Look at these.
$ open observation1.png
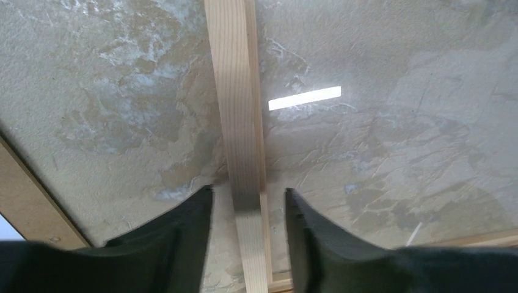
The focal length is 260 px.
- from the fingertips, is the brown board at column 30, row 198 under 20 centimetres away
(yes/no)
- Yes.
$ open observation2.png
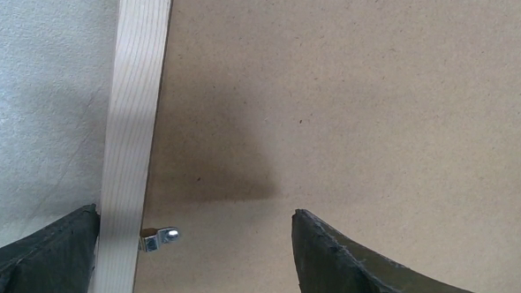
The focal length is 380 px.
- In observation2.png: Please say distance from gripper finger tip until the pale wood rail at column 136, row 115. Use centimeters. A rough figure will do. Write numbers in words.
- Four centimetres.
